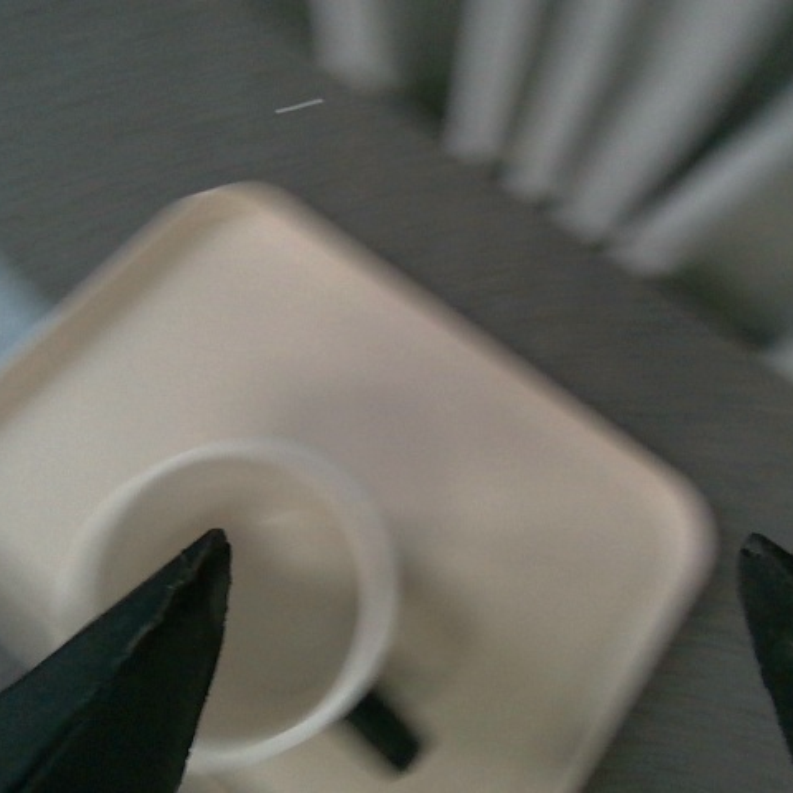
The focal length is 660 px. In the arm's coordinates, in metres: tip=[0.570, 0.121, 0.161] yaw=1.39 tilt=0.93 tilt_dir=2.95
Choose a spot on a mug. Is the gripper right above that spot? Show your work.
Mug: pixel (316, 565)
Where the gripper would land: (435, 638)
Error right in the picture ~ -0.051 m
Error up in the picture ~ 0.028 m
Picture right, in the arm's axes = (cos(yaw), sin(yaw)) = (cos(1.39), sin(1.39)) = (0.180, 0.984)
Picture up, in the arm's axes = (-sin(yaw), cos(yaw)) = (-0.984, 0.180)
Move = error right * picture right + error up * picture up = -0.051 * (0.180, 0.984) + 0.028 * (-0.984, 0.180) = (-0.037, -0.045) m
Goal = tip + move = (0.570, 0.121) + (-0.037, -0.045) = (0.533, 0.076) m
Distance to move = sqrt((-0.037)**2 + (-0.045)**2) = 0.058 m
Lined up (within 0.02 m)? 0.058 >= 0.02, so no
